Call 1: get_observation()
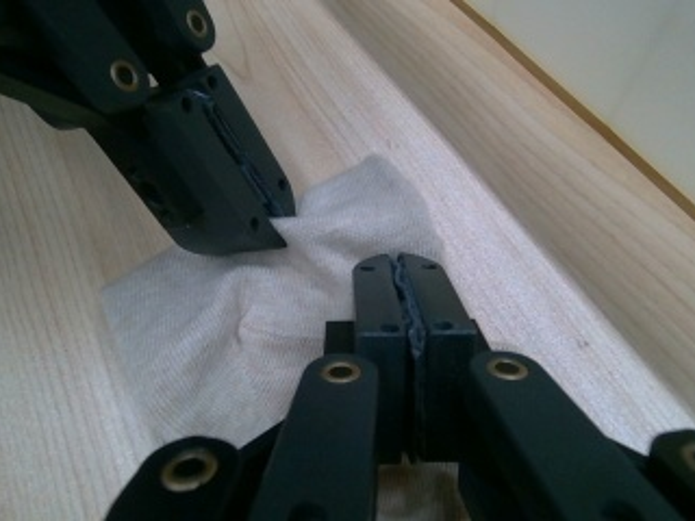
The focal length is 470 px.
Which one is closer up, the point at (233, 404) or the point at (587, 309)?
The point at (233, 404)
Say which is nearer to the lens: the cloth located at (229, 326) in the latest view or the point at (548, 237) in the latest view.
The cloth located at (229, 326) in the latest view
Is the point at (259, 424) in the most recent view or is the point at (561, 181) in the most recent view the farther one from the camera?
The point at (561, 181) in the most recent view
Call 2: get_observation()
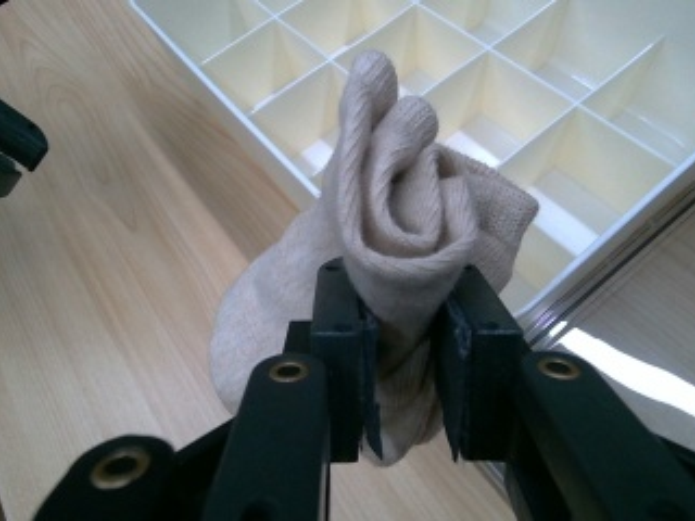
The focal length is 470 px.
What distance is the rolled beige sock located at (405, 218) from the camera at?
Around 8.0 centimeters
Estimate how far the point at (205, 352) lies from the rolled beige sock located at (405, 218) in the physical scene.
Around 19.9 centimeters
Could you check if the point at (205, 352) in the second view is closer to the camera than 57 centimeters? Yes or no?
Yes
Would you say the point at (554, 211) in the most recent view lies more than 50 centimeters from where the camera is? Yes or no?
No
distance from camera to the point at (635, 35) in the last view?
Around 24.3 centimeters
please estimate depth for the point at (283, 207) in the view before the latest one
Around 10.3 centimeters
